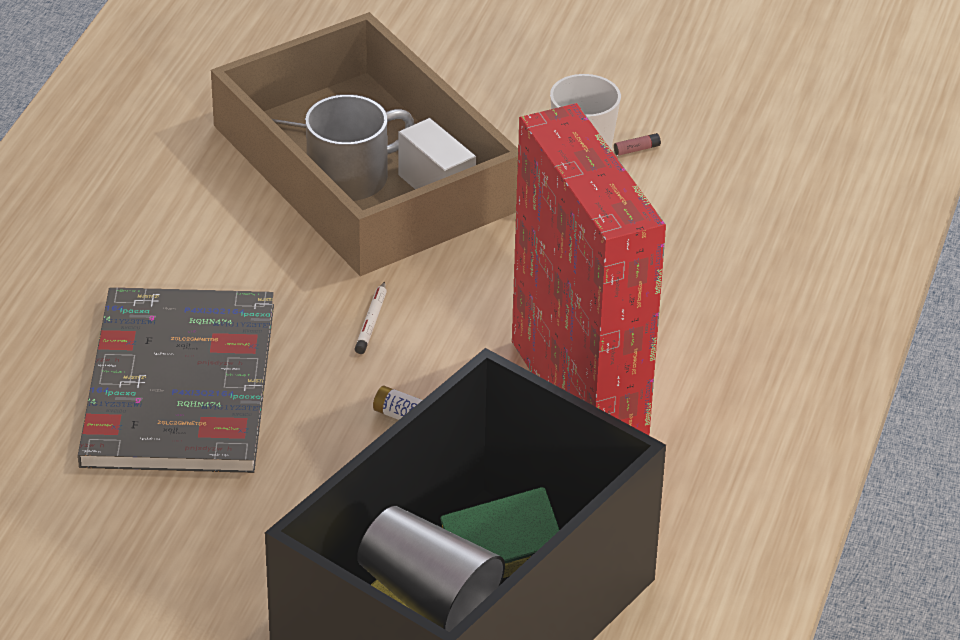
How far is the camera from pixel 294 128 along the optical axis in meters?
3.062

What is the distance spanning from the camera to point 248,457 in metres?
2.656

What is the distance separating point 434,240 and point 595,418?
485 millimetres

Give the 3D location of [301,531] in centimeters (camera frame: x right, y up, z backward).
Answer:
(-15.2, -18.0, -240.0)

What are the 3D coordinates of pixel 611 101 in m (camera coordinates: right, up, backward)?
(0.137, 0.228, -2.954)

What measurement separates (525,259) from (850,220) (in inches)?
17.01

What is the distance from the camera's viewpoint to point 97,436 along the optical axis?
2.674m

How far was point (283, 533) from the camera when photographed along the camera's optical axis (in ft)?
7.771

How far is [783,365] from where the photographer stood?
279.2cm

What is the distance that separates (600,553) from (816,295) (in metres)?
0.540

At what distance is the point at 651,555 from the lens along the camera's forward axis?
2539mm

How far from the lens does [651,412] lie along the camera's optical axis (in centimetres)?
273.7

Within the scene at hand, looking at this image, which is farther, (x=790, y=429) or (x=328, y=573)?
(x=790, y=429)

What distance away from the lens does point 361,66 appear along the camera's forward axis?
313.0cm

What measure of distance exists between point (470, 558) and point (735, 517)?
1.191ft

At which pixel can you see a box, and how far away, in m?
(585, 267), 2.558 m

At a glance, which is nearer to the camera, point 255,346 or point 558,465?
point 558,465

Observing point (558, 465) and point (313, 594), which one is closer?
point (313, 594)

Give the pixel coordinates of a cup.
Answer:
[429,566]
